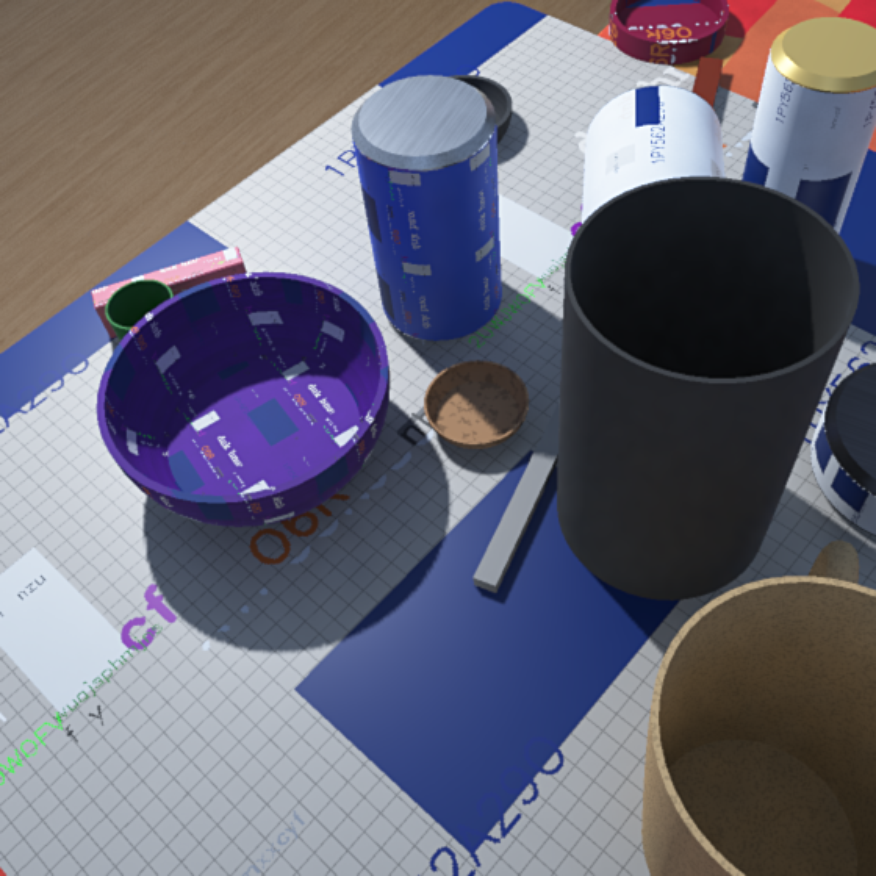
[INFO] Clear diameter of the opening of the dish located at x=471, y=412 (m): 0.05
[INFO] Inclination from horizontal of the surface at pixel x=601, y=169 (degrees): 52
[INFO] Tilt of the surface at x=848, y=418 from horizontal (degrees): 0
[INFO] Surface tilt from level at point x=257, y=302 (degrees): 79
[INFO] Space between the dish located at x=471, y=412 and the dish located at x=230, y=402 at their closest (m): 0.02
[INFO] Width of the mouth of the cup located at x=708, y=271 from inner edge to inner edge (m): 0.09
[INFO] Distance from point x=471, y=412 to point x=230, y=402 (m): 0.12
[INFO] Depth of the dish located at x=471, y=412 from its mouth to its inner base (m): 0.01
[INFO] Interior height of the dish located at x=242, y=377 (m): 0.04
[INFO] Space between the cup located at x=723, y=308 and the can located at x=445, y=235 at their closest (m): 0.09
